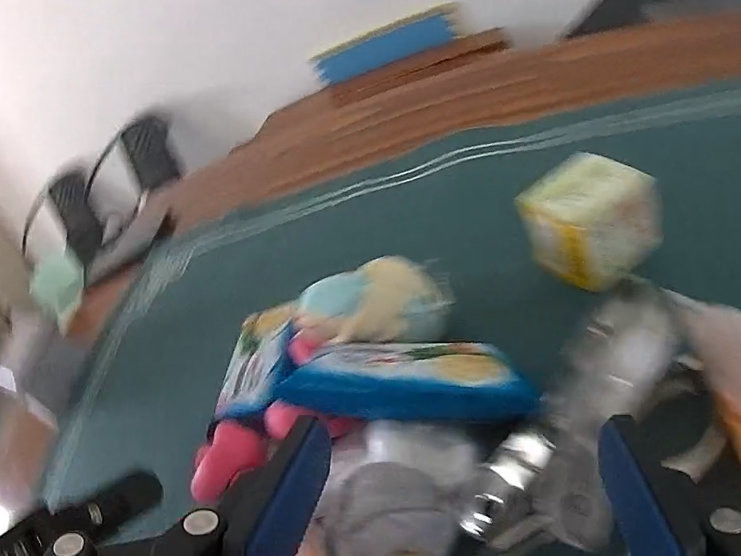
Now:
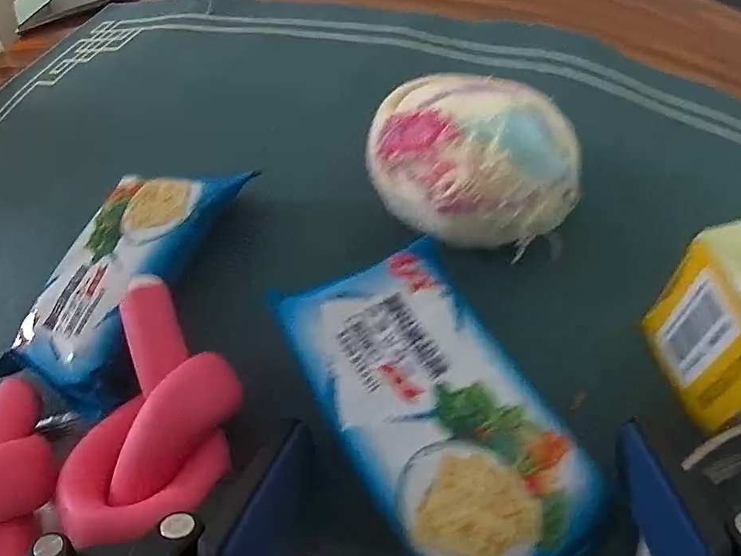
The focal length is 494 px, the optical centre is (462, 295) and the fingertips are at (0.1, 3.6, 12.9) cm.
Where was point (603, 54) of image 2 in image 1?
[488, 134]
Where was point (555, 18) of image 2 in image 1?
[452, 126]
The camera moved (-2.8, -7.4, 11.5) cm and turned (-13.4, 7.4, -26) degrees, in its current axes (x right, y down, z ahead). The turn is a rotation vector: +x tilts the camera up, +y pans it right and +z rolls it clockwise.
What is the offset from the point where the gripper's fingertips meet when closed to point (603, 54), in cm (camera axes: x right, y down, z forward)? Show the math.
Match in image 1: (488, 134)
Lens distortion: too large to triangulate
Depth by eye ≈ 23.8 cm
Right of the camera ≈ 7.7 cm
Down from the camera ≈ -13.1 cm
Offset = (right, down, depth) - fingertips = (7.7, -13.1, 23.8) - (0.1, 3.6, 12.9) = (7.6, -16.7, 10.9) cm
Is that point where the fingertips would close? no
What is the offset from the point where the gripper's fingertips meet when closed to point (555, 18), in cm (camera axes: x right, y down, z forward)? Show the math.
Match in image 1: (452, 126)
Lens distortion: too large to triangulate
Depth by eye ≈ 26.4 cm
Right of the camera ≈ 5.7 cm
Down from the camera ≈ -17.0 cm
Offset = (right, down, depth) - fingertips = (5.7, -17.0, 26.4) - (0.1, 3.6, 12.9) = (5.6, -20.6, 13.5) cm
Is that point where the fingertips would close? no
